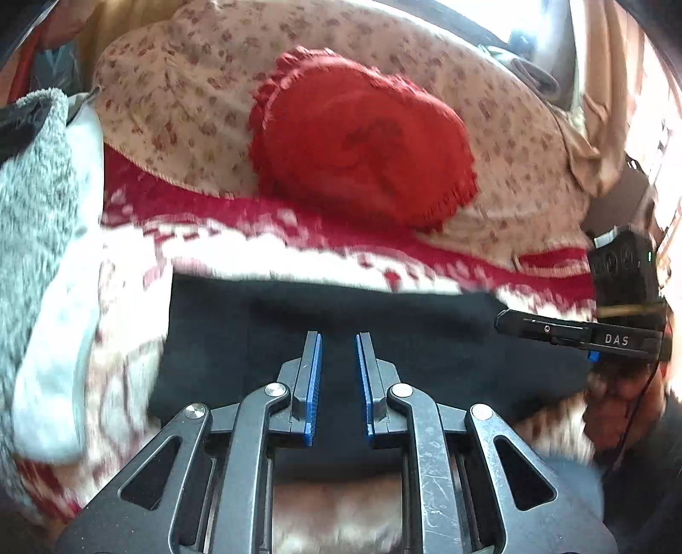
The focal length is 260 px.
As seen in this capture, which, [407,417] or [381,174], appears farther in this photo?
[381,174]

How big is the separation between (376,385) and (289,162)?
36.7cm

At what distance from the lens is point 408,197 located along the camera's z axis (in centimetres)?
41.2

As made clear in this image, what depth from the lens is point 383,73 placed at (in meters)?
0.434

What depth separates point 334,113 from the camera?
33.6cm

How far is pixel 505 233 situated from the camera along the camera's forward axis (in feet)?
1.880

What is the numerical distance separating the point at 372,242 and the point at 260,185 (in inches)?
8.55

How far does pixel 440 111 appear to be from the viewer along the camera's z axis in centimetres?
36.4

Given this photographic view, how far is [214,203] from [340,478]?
0.350 metres

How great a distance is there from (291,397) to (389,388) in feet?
0.104

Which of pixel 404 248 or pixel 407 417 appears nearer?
pixel 407 417

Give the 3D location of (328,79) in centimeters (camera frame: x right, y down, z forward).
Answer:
(-1.3, -30.8, 32.1)

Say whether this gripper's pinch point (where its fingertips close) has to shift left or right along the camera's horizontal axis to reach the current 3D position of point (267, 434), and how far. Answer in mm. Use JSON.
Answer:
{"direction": "left", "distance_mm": 19}

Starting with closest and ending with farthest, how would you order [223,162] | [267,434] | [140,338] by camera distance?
[267,434]
[140,338]
[223,162]

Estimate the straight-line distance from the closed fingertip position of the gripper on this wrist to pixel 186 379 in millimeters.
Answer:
95

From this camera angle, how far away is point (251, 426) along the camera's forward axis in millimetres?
61

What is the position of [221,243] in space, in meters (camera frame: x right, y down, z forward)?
(-0.122, -0.037, 0.254)

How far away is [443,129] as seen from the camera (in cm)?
37.4

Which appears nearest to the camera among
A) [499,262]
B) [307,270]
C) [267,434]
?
[267,434]

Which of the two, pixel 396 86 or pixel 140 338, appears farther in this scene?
pixel 396 86

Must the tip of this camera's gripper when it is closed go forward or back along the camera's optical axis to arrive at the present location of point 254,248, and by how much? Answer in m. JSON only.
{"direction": "forward", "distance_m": 0.122}

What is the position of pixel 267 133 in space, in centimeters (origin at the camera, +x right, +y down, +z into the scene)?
(-10.8, -22.4, 35.1)

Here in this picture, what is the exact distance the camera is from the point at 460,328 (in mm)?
211

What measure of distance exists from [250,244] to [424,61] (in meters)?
0.578

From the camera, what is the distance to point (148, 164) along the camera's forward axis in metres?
0.357

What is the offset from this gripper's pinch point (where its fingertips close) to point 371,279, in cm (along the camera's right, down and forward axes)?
(3.5, -3.5, 14.0)

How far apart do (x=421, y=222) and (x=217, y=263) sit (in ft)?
1.179
